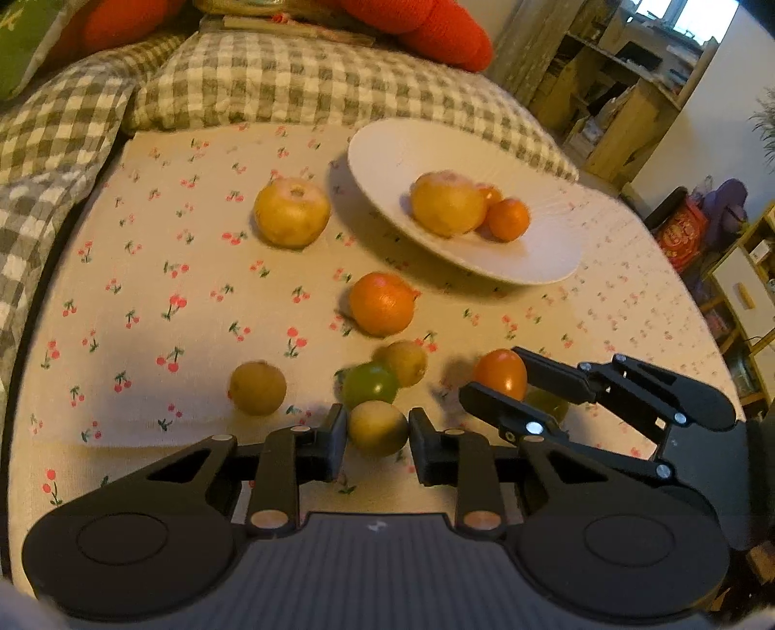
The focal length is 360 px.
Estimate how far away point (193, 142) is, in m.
0.272
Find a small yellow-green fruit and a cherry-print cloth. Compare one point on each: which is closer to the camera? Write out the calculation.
Small yellow-green fruit: at (377, 428), depth ≈ 13.2 cm
Cherry-print cloth: at (145, 301), depth ≈ 18.5 cm
Comparison: 13.2 < 18.5
Answer: small yellow-green fruit
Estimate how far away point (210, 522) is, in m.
0.055
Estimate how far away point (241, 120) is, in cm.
30.5
